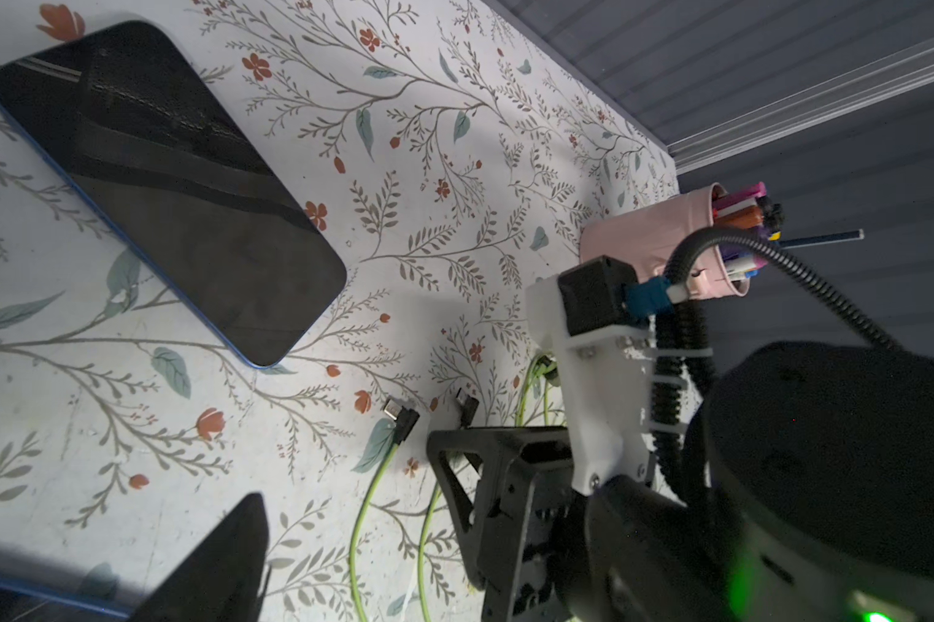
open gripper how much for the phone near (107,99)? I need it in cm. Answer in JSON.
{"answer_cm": 7.2}
